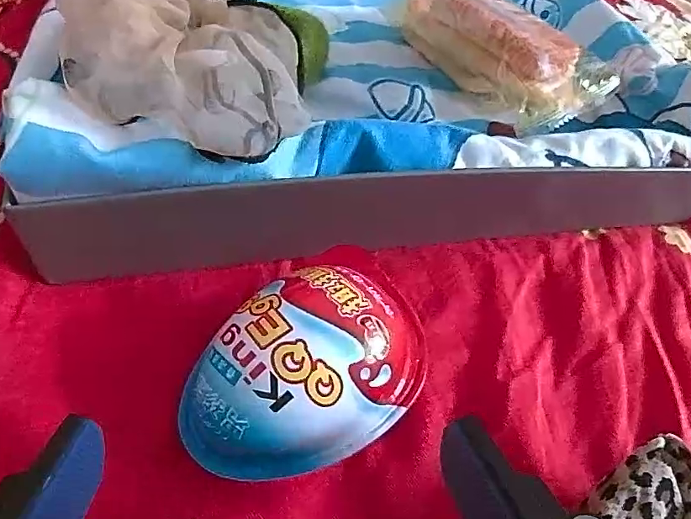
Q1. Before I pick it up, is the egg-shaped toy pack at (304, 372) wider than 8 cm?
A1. no

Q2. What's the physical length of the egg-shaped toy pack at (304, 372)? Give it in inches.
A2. 2.6

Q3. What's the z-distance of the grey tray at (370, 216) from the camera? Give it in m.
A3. 0.164

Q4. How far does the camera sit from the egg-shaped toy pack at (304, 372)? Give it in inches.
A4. 4.5

